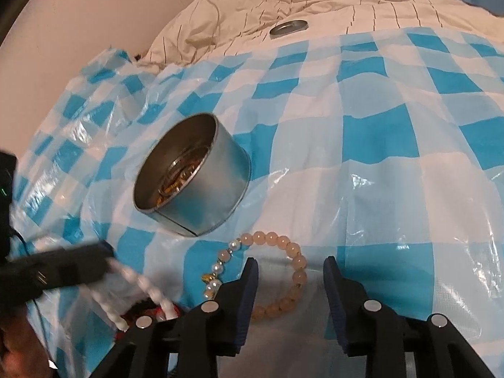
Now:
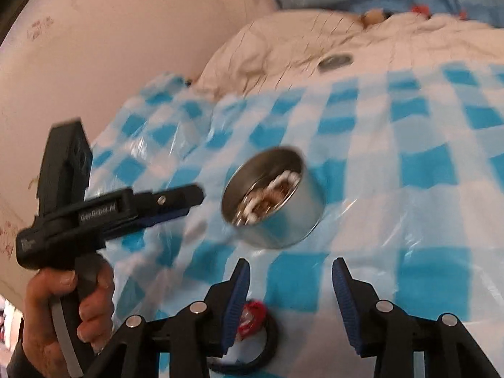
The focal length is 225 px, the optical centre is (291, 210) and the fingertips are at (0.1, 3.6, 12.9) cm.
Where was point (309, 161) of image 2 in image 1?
[235, 128]
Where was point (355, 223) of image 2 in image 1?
[282, 203]
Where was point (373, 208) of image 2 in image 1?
[304, 183]
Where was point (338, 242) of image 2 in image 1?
[259, 227]
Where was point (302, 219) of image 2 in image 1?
[218, 198]
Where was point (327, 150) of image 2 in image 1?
[257, 115]
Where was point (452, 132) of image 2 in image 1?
[412, 93]
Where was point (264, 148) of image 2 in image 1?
[188, 116]
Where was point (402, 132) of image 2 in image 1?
[350, 92]
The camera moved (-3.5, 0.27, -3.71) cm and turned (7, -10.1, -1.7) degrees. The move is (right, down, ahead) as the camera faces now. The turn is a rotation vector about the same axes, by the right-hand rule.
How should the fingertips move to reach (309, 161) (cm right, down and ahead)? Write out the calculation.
In image 1: (235, 128)
Lens distortion: too large to triangulate
Estimated depth ≈ 26.4 cm
Right of the camera = (x - centre x) · depth / focal length = (309 - 291) · 26.4 / 225 = 2.1 cm
Down from the camera = (y - centre y) · depth / focal length = (161 - 210) · 26.4 / 225 = -5.7 cm
Offset = (right, down, depth) - fingertips = (2.1, -5.7, 26.4) - (0.1, 3.6, 12.9) = (2.0, -9.3, 13.5) cm
Between the fingers? no
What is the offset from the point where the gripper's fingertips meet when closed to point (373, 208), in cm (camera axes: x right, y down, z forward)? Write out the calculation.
In image 1: (304, 183)
Lens distortion: too large to triangulate
Estimated depth ≈ 18.4 cm
Right of the camera ≈ 7.0 cm
Down from the camera ≈ -0.2 cm
Offset = (right, down, depth) - fingertips = (7.0, -0.2, 18.4) - (0.1, 3.6, 12.9) = (6.9, -3.8, 5.5) cm
Between the fingers? no
